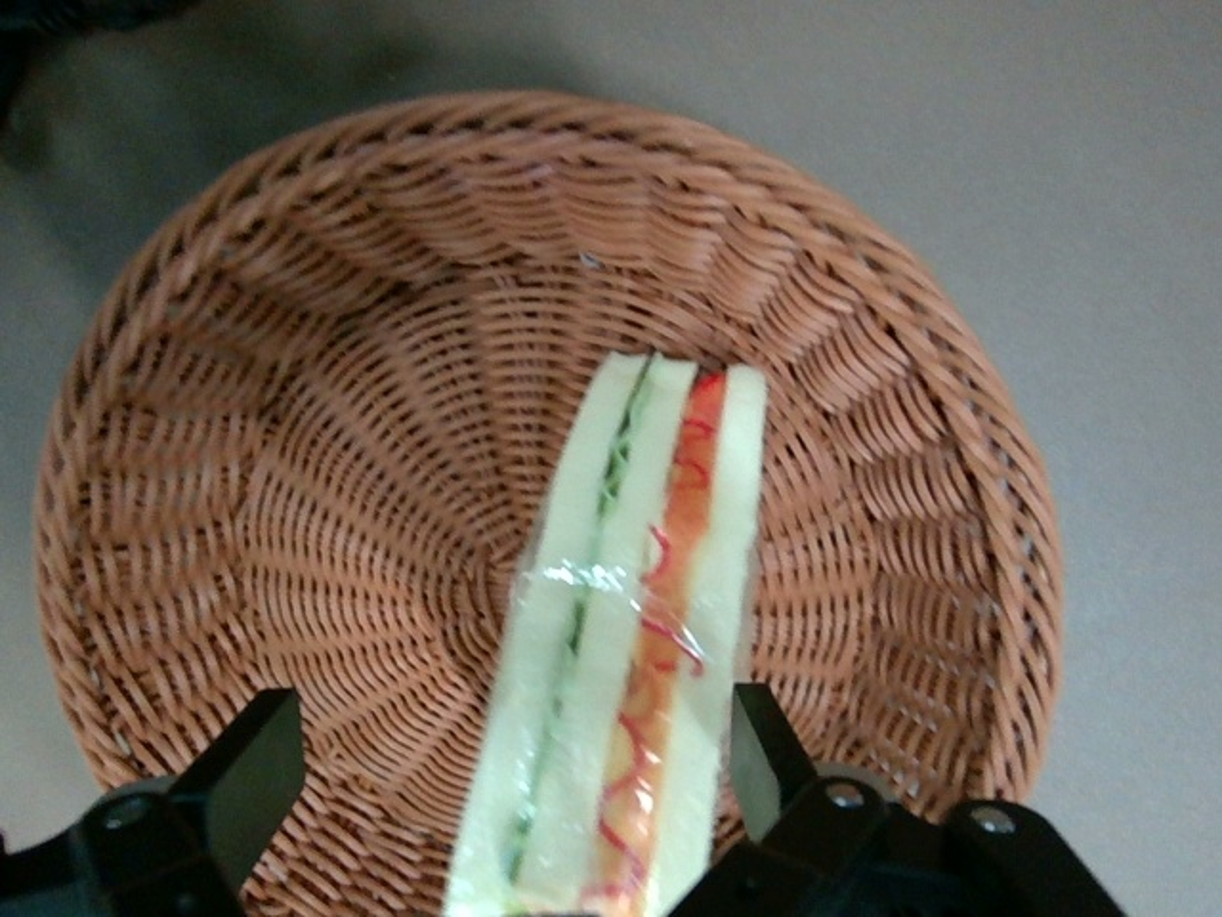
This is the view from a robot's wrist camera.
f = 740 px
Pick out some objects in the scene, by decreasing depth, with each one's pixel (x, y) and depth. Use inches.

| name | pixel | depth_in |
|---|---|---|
| brown wicker basket | [310, 438] | 9.6 |
| packaged sandwich | [594, 789] | 5.7 |

